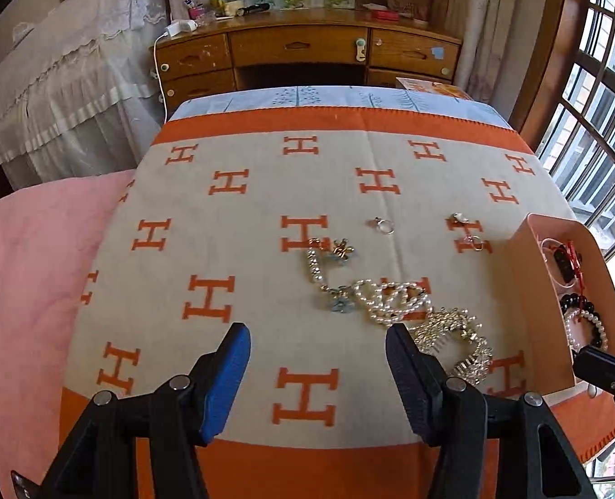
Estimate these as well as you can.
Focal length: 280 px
Which one's nearer, the point at (160,227) or the point at (387,403)?
=> point at (387,403)
camera to the point at (102,330) distance pls
Report lengths in m. Just the number.
=> 0.216
Does the comb seen at (452,340) lie farther from the camera than the point at (420,448)? (yes/no)
=> yes
Which of these two is further from the camera: the point at (188,449), the point at (435,394)?
=> point at (435,394)
Quick one: depth of the point at (252,378)? Report lengths in m. Just the number.
=> 0.195
